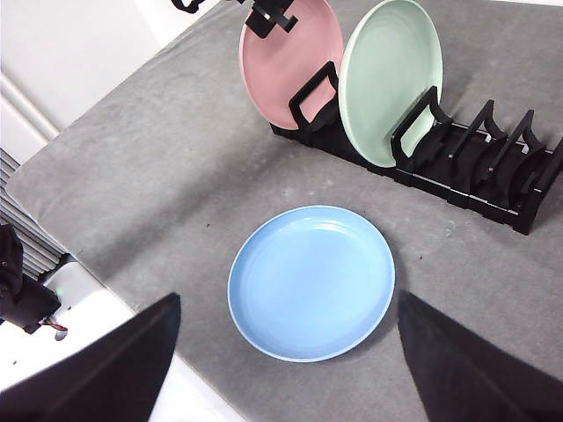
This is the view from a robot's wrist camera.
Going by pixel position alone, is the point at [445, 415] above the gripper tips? No.
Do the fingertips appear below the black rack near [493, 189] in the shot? Yes.
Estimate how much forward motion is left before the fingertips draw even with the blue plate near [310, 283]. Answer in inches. 12.1 inches.
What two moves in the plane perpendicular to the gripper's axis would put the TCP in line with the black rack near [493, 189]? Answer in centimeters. Right 23.4 centimeters; down 7.1 centimeters.
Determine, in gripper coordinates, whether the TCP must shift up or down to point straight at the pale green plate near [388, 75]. Up.
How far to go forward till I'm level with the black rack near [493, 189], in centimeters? 32.9 centimeters.
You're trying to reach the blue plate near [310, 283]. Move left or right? Right.
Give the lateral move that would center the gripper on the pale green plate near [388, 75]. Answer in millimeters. Right 125 millimeters.
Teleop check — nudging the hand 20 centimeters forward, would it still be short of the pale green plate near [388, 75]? Yes.
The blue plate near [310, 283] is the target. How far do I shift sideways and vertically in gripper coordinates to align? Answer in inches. Right 1.0 inches; down 7.2 inches.
